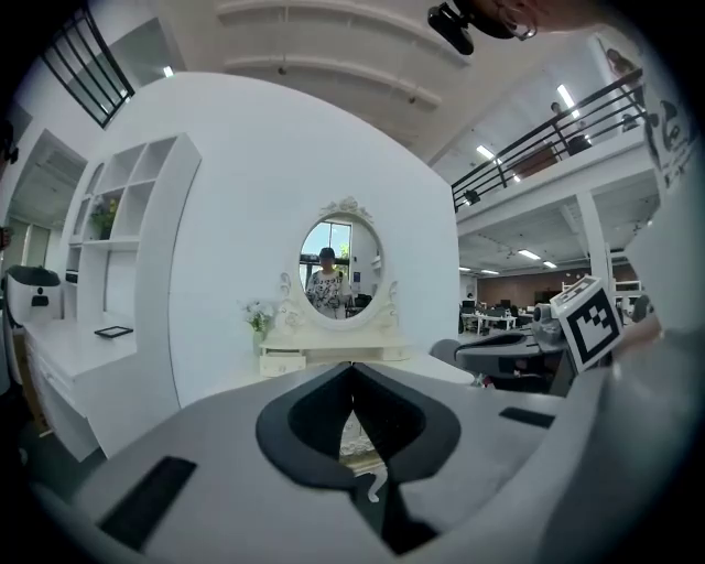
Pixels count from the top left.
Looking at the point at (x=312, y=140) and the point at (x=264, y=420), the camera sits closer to the point at (x=264, y=420).
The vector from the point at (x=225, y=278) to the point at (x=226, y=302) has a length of 123 mm.
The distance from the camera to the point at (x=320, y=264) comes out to 845 mm.
